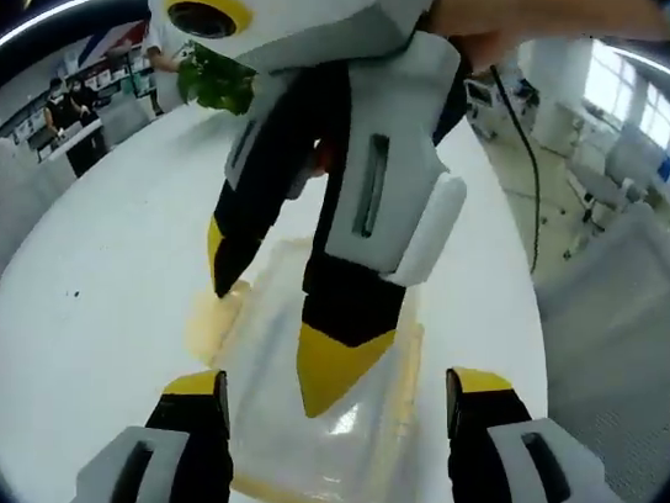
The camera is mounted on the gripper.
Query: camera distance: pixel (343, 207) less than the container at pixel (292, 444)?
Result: yes
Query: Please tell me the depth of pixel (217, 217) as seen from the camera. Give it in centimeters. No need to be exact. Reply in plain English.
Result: The distance between the lens and pixel (217, 217) is 12 cm.
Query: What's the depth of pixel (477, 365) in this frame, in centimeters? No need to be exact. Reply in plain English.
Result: Pixel (477, 365) is at a depth of 19 cm.
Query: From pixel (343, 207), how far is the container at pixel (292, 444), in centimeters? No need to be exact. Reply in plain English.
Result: The estimated distance from the container at pixel (292, 444) to pixel (343, 207) is 18 cm.
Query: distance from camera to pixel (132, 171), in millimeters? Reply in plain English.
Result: Relative to the camera, pixel (132, 171) sits at a depth of 480 mm.
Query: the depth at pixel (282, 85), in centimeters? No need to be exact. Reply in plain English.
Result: Pixel (282, 85) sits 9 cm from the camera.
